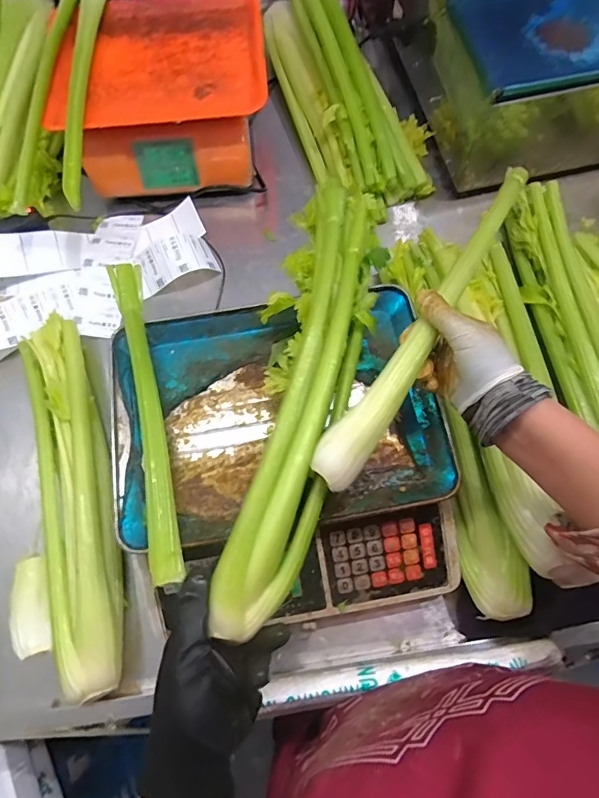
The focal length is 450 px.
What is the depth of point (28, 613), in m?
0.476
